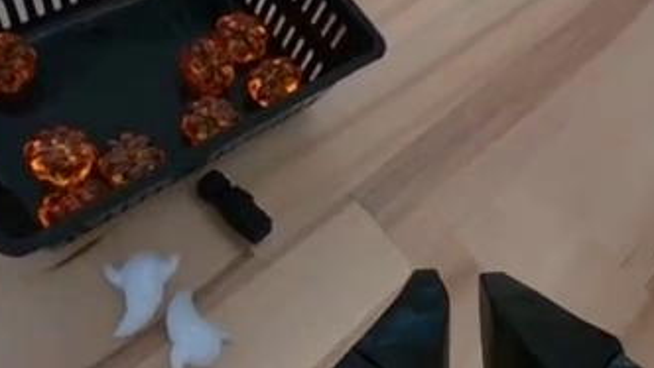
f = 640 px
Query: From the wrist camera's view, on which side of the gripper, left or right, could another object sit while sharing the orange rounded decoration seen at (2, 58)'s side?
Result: left
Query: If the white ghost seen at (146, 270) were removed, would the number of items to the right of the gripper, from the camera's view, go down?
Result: no
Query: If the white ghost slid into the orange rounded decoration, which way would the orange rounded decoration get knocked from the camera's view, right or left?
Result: left
